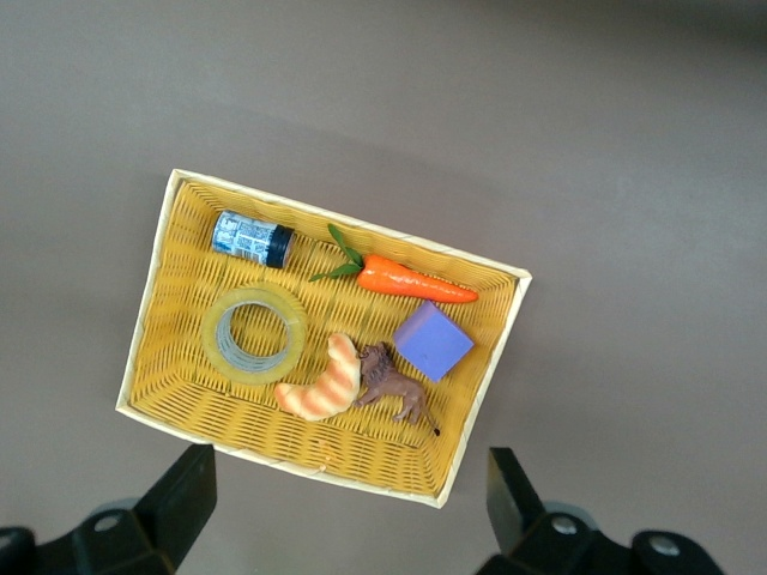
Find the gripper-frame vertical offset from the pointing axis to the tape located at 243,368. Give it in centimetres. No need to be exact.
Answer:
down: 7 cm
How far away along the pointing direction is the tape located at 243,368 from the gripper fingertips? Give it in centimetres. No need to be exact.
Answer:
35 cm
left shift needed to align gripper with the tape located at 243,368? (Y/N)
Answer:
Y
